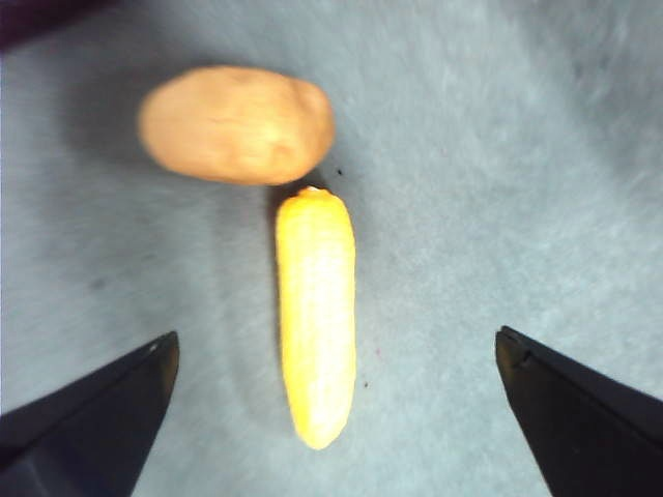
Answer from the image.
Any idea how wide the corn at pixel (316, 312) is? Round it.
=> roughly 4 centimeters
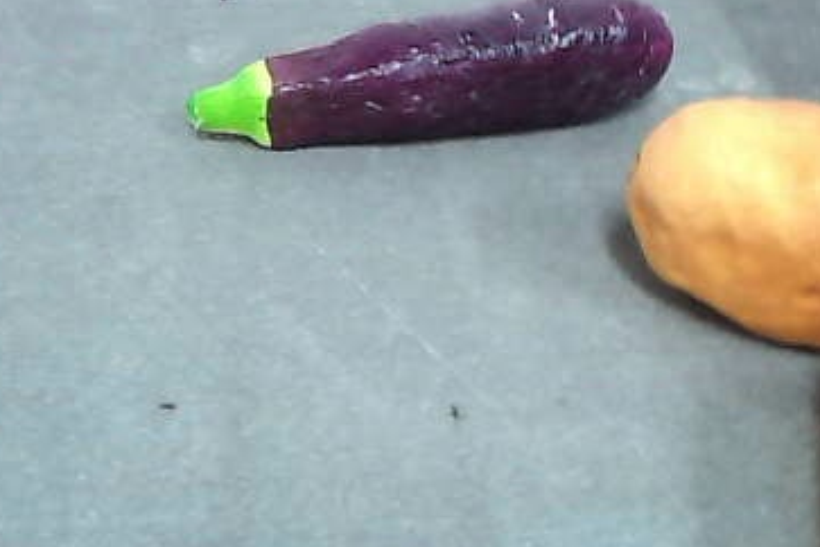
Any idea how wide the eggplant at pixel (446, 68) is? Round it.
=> roughly 4 centimeters
